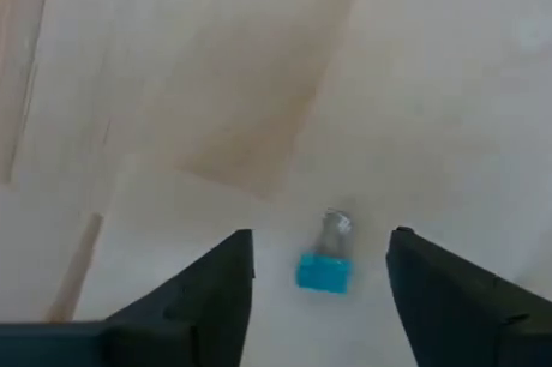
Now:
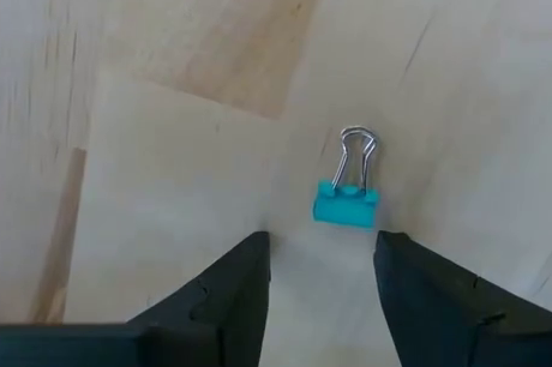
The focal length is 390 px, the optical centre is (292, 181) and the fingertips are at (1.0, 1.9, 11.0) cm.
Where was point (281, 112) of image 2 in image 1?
[272, 193]
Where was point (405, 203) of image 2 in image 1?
[372, 274]
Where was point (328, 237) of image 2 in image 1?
[307, 301]
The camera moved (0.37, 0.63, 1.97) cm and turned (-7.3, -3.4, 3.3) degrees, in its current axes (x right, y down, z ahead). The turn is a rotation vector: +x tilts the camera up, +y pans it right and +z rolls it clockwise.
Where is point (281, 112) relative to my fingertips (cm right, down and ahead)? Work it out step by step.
Match in image 1: (272, 193)
Lens distortion: small
With the camera's turn undone = (272, 193) rotated by (7.3, 3.4, -3.3) degrees = (294, 144)
Disparity in y = 144 - 112 = 32 px
Pixels from centre = 144 - 181 = -37 px
Depth = (focal length * move down - pixels from centre * move ahead) / disparity = (390 * 0.63 - (-37) * 1.97) / 32 = (245.7 - (-72.89)) / 32 = 318.59 / 32 = 10.0 cm
Right of the camera = (x - centre x) * depth / focal length = (281 - 292) * 10.0 / 390 = -0.3 cm
Down from the camera = (y - centre y) * depth / focal length = (112 - 181) * 10.0 / 390 = -1.8 cm
Offset = (right, down, depth) - fingertips = (-0.3, -1.8, 10.0) - (1.0, 1.9, 11.0) = (-1.3, -3.7, -1.0) cm
Between the fingers? no
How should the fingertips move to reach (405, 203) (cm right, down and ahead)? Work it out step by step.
Match in image 1: (372, 274)
Lens distortion: small, but there's too little parallax to triangulate reliably
Depth by eye ≈ 10.4 cm
Right of the camera = (x - centre x) * depth / focal length = (405 - 292) * 10.4 / 390 = 3.0 cm
Down from the camera = (y - centre y) * depth / focal length = (203 - 181) * 10.4 / 390 = 0.6 cm
Offset = (right, down, depth) - fingertips = (3.0, 0.6, 10.4) - (1.0, 1.9, 11.0) = (2.0, -1.3, -0.6) cm
Between the fingers? maybe
